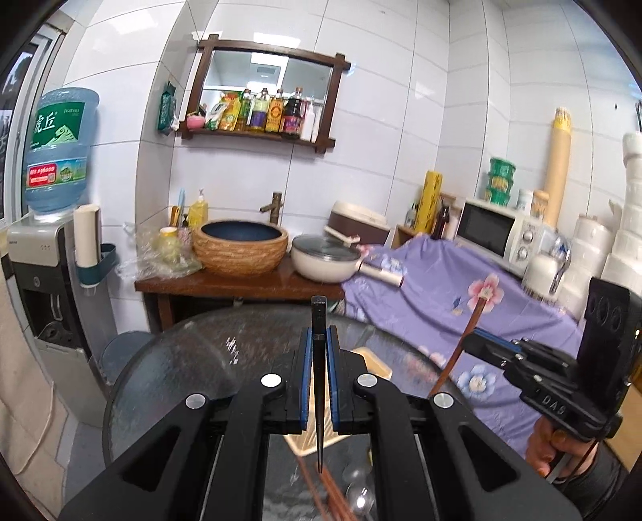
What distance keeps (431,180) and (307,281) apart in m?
0.89

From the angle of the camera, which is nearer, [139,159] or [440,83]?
[139,159]

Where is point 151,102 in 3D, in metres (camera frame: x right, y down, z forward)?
(-0.579, -0.573, 0.541)

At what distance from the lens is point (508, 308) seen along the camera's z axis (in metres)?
0.71

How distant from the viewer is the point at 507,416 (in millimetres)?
547

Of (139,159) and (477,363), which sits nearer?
(139,159)

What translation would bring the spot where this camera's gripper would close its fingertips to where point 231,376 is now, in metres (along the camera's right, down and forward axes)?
(-0.186, 0.189, 0.330)

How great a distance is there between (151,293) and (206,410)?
99.9 cm

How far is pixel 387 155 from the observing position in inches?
49.46

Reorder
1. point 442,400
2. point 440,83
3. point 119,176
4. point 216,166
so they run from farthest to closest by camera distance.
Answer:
point 440,83 > point 216,166 > point 119,176 > point 442,400

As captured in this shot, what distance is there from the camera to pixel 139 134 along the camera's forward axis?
0.56 m

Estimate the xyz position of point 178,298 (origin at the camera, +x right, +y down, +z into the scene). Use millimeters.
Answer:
(-555, 113, 848)

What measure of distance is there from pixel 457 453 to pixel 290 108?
3.900 ft

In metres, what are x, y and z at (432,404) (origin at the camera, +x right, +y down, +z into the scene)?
(0.035, 0.042, 0.063)

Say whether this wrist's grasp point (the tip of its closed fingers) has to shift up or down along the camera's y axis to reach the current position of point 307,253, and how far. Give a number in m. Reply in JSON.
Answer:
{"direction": "up", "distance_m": 0.093}

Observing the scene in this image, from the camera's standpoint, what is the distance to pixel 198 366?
458 millimetres

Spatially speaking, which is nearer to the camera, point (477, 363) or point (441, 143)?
point (477, 363)

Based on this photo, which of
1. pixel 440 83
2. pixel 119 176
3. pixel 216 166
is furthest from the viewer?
pixel 440 83

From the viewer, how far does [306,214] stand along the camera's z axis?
4.167ft

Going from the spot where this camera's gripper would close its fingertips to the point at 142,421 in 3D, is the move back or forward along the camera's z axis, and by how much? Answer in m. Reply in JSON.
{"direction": "forward", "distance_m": 0.155}

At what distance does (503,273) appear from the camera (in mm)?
809

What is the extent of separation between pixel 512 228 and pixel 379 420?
42.78 inches

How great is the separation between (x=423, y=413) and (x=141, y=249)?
93.7cm

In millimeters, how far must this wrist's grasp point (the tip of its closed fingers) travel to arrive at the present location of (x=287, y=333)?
537

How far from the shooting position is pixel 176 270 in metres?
0.79

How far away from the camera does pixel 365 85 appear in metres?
1.05

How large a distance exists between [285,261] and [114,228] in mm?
758
